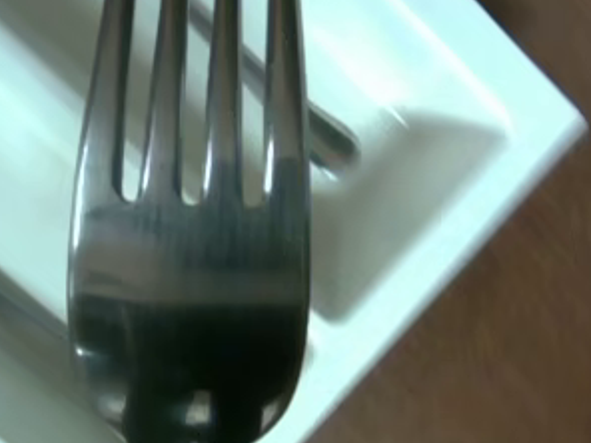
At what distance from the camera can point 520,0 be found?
0.988 ft

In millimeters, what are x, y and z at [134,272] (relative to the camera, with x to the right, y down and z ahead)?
(-19, 6, 74)

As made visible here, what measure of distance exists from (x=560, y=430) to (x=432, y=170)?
0.150 m

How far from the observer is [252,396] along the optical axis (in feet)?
0.251

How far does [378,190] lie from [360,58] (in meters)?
0.053

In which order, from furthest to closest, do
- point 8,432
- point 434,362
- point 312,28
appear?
point 434,362 → point 312,28 → point 8,432

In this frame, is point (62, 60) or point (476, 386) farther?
point (476, 386)

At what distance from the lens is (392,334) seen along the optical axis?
238 millimetres

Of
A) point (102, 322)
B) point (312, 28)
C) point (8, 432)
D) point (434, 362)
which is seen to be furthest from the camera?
point (434, 362)

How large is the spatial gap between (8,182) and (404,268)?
0.151m

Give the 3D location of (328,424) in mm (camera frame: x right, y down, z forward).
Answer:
(13, 89, 288)

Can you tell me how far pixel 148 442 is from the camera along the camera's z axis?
0.076m

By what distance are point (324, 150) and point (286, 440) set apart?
115 mm

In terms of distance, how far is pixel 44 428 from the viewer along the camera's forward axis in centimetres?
24.3

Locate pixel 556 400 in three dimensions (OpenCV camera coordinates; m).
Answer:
(0.118, 0.083, 0.322)

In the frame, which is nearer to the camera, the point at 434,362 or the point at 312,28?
the point at 312,28

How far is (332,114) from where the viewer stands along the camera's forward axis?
0.891 feet

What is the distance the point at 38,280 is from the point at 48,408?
0.052 m

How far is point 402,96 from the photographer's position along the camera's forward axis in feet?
0.895

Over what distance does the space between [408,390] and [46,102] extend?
0.647ft

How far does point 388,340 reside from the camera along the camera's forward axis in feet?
0.779

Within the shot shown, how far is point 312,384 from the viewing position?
9.15 inches

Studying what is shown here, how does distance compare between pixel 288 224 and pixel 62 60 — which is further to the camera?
pixel 62 60
